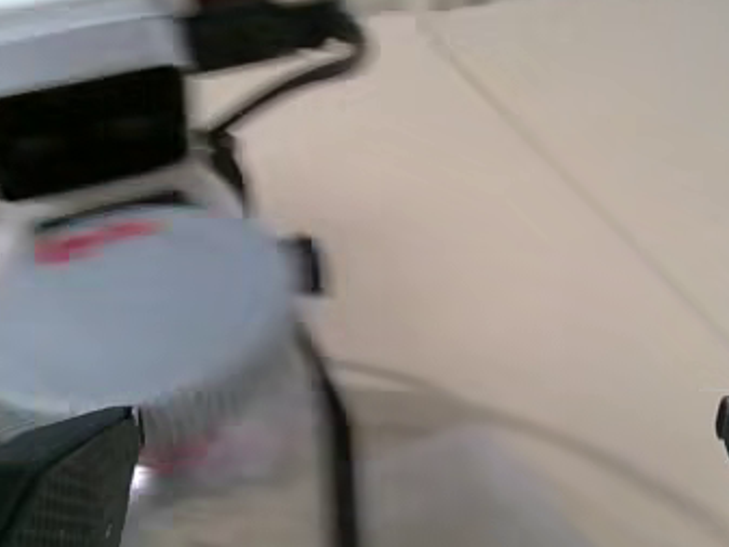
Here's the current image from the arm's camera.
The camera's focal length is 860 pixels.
Operator: what depth is point (550,161) at
In meters, please. Tell me briefly.
Robot: About 0.519 metres from the camera.
Operator: Pick the farther one: point (94,204) or point (102,72). Tell me briefly.
Robot: Probably point (94,204).
Operator: Give the depth of point (72,107) relative to the camera. In meters, please. Tell me briefly.
Robot: Depth: 0.151 metres.
Operator: distance camera point (46,42)
In meters, please. Answer in a sentence.
Robot: I'd say 0.145 metres.
Operator: Work out how much farther point (704,340) lies from the camera than point (548,478) does. In meters, please. Tell me briefly.
Robot: 0.062 metres more distance.
Operator: Roughly how far is point (550,161) from point (94,204) in the actual scene, in meters? Tell me briefly.
Robot: About 0.383 metres apart.
